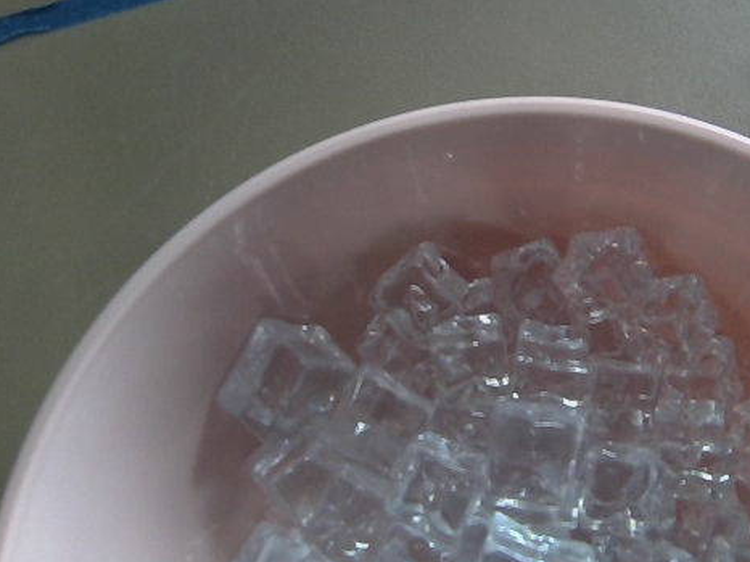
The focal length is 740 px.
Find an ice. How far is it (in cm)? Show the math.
Pixel: (292, 374)
Opposite edges: (256, 433), (318, 326)
Size in the image = √((318 − 256)² + (433 − 326)²) = 124 px
Real size ≈ 3.1 cm
Depth = focal length × real size ÷ size in the image = 740 × 3.1 ÷ 124 = 18.5 cm
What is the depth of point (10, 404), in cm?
23.7
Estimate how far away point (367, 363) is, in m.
0.196
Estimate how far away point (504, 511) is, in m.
0.181
